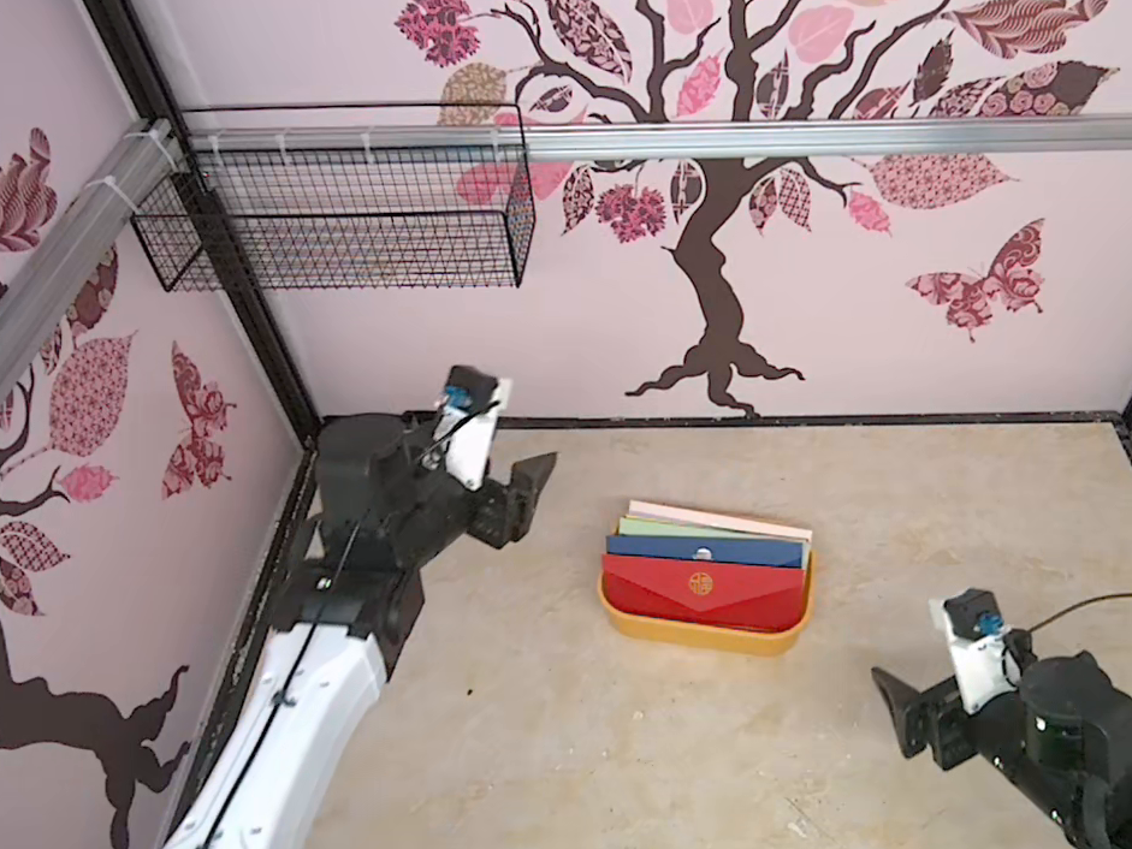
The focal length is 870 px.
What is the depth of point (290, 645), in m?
0.532
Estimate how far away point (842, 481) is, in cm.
117.7
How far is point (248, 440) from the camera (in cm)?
112.4
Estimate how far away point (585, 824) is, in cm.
88.4
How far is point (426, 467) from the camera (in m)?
0.713
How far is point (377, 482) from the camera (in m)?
0.583
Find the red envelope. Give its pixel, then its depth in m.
(680, 591), 0.948 m
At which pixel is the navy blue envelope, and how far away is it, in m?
(745, 552), 0.985 m
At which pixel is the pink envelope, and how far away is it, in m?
(679, 516), 1.048 m
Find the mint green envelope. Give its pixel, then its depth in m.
(630, 526), 1.026 m
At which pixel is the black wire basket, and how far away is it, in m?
(205, 226), 1.010 m
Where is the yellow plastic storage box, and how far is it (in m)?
(645, 625), 0.959 m
